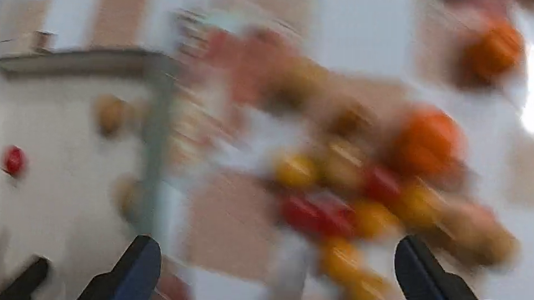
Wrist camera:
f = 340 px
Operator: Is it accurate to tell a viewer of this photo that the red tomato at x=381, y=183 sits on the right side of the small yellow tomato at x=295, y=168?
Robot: yes
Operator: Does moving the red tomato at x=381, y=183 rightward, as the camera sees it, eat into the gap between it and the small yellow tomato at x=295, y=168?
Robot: no
